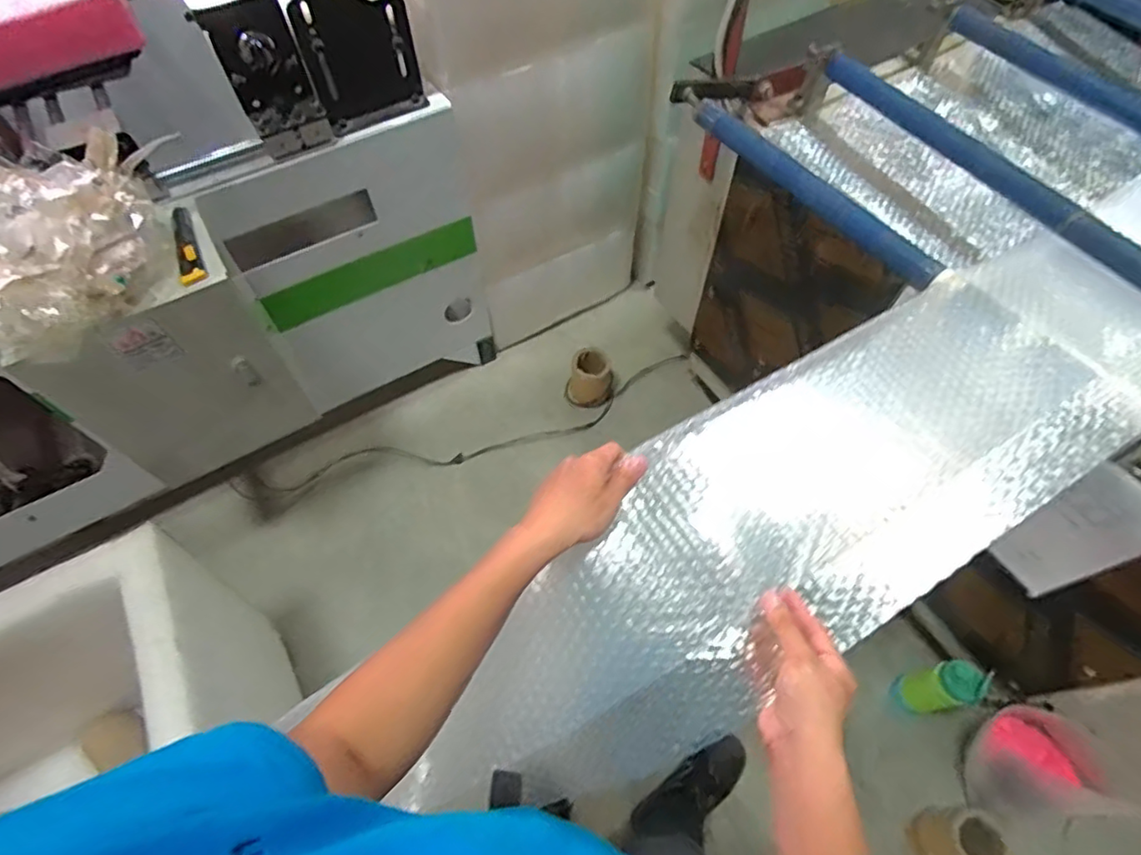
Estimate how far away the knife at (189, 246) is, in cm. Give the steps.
Opposite edges: (183, 207), (194, 284)
True span across the line of sight ≈ 11.6 cm
Span in the image = sqrt((194 - 183)^2 + (284 - 207)^2) = 78 px
Focal length ≈ 600 px
Distance = focal length * true span / span in the image = 600 * 11.6 / 78 = 89.2 cm
